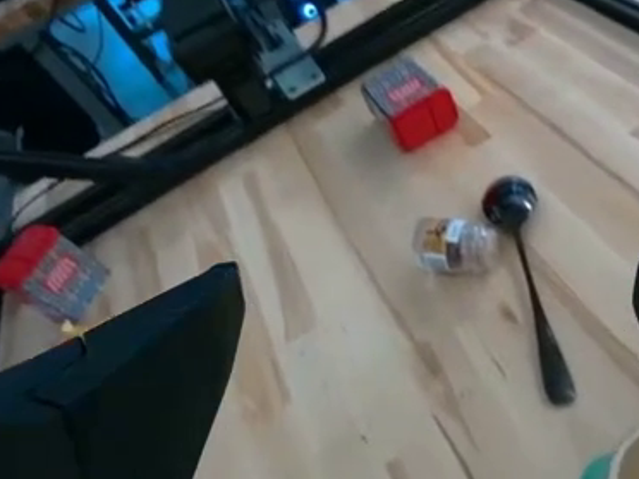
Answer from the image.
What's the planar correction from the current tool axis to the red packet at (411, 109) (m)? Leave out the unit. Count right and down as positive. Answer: [-0.002, 0.051]
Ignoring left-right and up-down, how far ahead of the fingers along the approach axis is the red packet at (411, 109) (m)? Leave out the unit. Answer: 0.425
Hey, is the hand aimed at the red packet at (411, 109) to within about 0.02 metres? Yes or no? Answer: no
